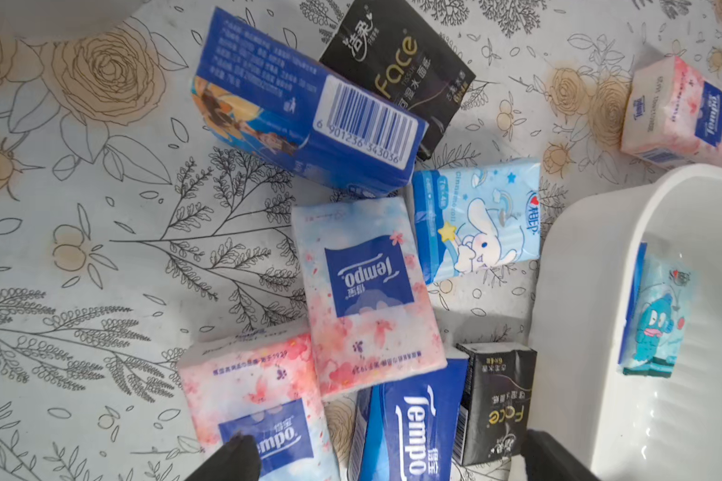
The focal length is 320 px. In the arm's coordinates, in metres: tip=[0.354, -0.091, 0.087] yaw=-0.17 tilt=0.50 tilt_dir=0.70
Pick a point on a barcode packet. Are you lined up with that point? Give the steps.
Barcode packet: at (309, 113)
Spot straight below the gripper: (334, 355)
Error right in the picture ≈ -0.017 m
Error up in the picture ≈ 0.097 m
Picture right, in the arm's axes = (cos(yaw), sin(yaw)) = (cos(-0.17), sin(-0.17)) = (0.986, -0.169)
Picture up, in the arm's axes = (-sin(yaw), cos(yaw)) = (0.169, 0.986)
Move = error right × picture right + error up × picture up = -0.017 × (0.986, -0.169) + 0.097 × (0.169, 0.986) = (0.000, 0.099) m
Target = tip + move = (0.354, -0.091) + (0.000, 0.099) = (0.354, 0.008) m
Distance to move = √(0.000² + 0.099²) = 0.099 m
Lined up (within 0.02 m)? 0.099 ≥ 0.02, so no
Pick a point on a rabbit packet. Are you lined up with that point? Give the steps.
Rabbit packet: at (478, 220)
Spot straight below the gripper: (334, 355)
Error right in the picture ≈ 0.066 m
Error up in the picture ≈ 0.066 m
Picture right, in the arm's axes = (cos(yaw), sin(yaw)) = (cos(-0.17), sin(-0.17)) = (0.986, -0.169)
Picture up, in the arm's axes = (-sin(yaw), cos(yaw)) = (0.169, 0.986)
Move = error right × picture right + error up × picture up = 0.066 × (0.986, -0.169) + 0.066 × (0.169, 0.986) = (0.076, 0.054) m
Target = tip + move = (0.354, -0.091) + (0.076, 0.054) = (0.430, -0.037) m
Distance to move = √(0.076² + 0.054²) = 0.093 m
Lined up (within 0.02 m)? 0.093 ≥ 0.02, so no
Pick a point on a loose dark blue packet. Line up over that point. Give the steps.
Loose dark blue packet: at (407, 432)
Spot straight below the gripper: (334, 355)
Error right in the picture ≈ 0.030 m
Error up in the picture ≈ -0.030 m
Picture right, in the arm's axes = (cos(yaw), sin(yaw)) = (cos(-0.17), sin(-0.17)) = (0.986, -0.169)
Picture up, in the arm's axes = (-sin(yaw), cos(yaw)) = (0.169, 0.986)
Move = error right × picture right + error up × picture up = 0.030 × (0.986, -0.169) + (-0.030) × (0.169, 0.986) = (0.025, -0.035) m
Target = tip + move = (0.354, -0.091) + (0.025, -0.035) = (0.379, -0.126) m
Distance to move = √(0.025² + (-0.035)²) = 0.043 m
Lined up to begin with (within 0.02 m)? 0.043 ≥ 0.02, so no
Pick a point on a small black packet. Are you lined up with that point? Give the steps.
Small black packet: at (498, 403)
Spot straight below the gripper: (334, 355)
Error right in the picture ≈ 0.087 m
Error up in the picture ≈ -0.029 m
Picture right, in the arm's axes = (cos(yaw), sin(yaw)) = (cos(-0.17), sin(-0.17)) = (0.986, -0.169)
Picture up, in the arm's axes = (-sin(yaw), cos(yaw)) = (0.169, 0.986)
Move = error right × picture right + error up × picture up = 0.087 × (0.986, -0.169) + (-0.029) × (0.169, 0.986) = (0.081, -0.043) m
Target = tip + move = (0.354, -0.091) + (0.081, -0.043) = (0.435, -0.134) m
Distance to move = √(0.081² + (-0.043)²) = 0.092 m
Lined up (within 0.02 m)? 0.092 ≥ 0.02, so no
